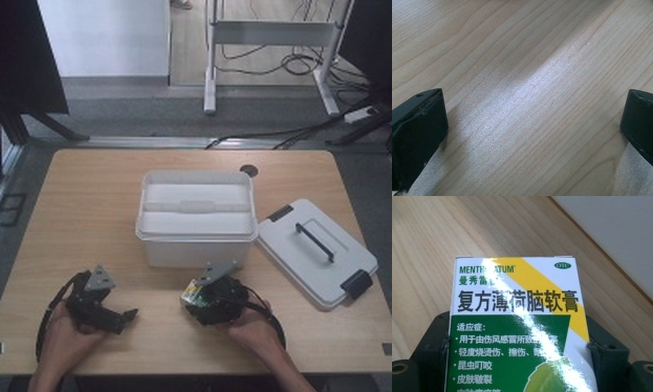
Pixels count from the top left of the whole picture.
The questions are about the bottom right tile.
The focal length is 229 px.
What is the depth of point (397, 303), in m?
0.131
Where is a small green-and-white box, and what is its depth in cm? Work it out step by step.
Pixel: (520, 346)
Opposite edges: (449, 346), (586, 346)
Size in the image = 586 - 449 = 137 px
Real size: about 4.2 cm
Depth = focal length * real size / size in the image = 229 * 4.2 / 137 = 7.0 cm
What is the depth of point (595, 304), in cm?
12.8
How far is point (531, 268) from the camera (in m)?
0.081
